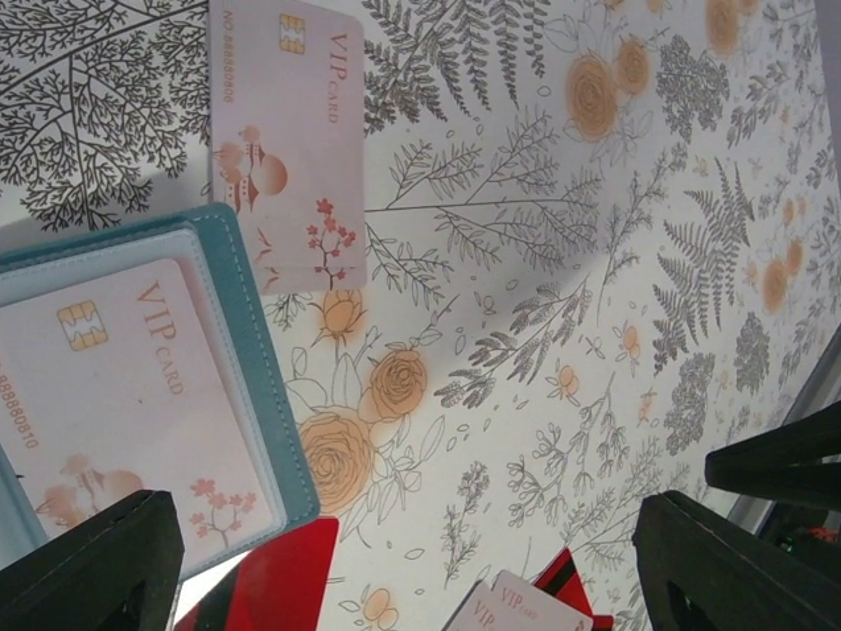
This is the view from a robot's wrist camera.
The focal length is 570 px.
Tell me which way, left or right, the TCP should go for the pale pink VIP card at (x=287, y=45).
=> left
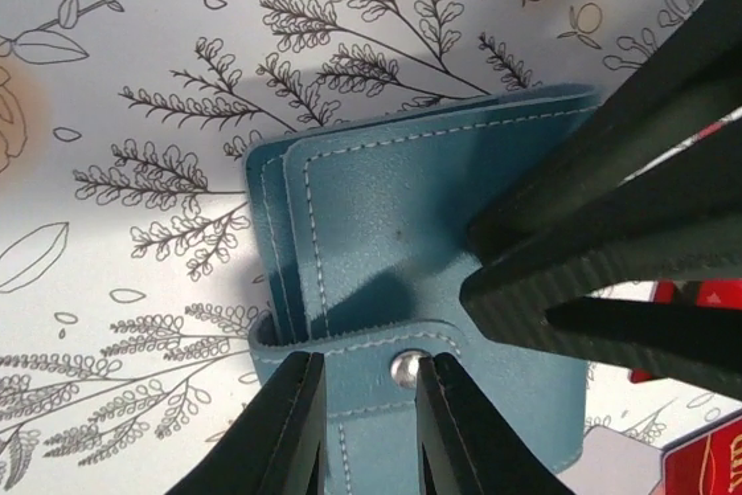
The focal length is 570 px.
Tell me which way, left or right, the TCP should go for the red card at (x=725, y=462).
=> right
